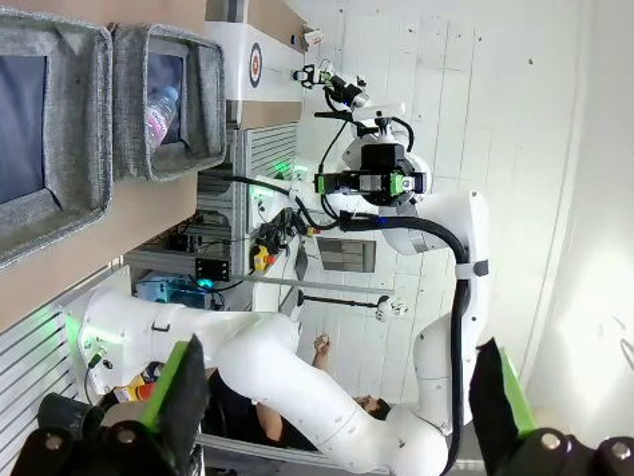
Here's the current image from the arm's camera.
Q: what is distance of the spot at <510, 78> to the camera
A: It's 302.5 cm away.
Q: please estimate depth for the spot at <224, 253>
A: Roughly 200.7 cm.
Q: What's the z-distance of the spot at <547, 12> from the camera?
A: It's about 285.2 cm away.
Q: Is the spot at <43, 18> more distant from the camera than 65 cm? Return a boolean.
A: False
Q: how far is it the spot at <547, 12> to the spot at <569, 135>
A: I get 87.8 cm.
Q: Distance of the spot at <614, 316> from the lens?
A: Roughly 230.0 cm.
